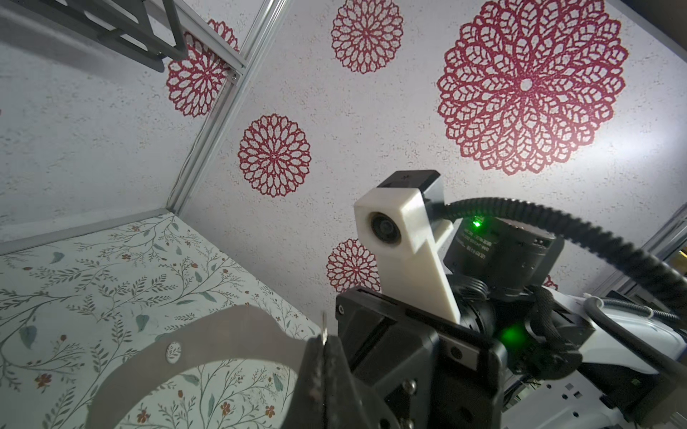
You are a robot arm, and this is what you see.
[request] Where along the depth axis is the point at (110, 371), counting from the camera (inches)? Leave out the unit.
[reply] 12.4
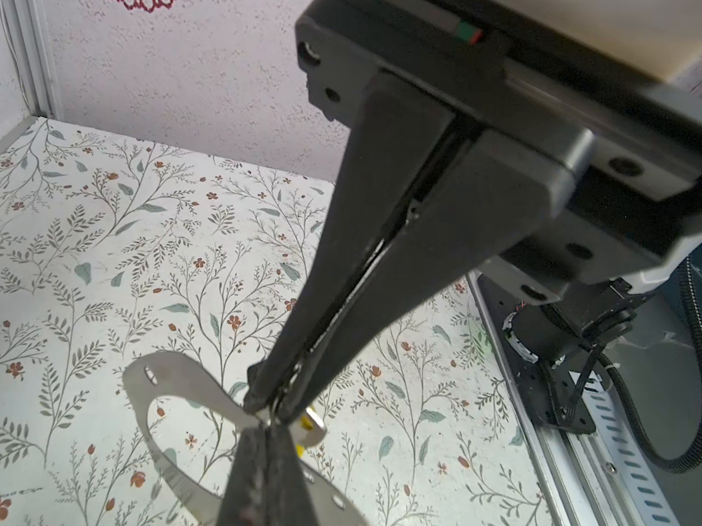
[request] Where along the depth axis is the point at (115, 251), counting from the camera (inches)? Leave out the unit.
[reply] 16.2
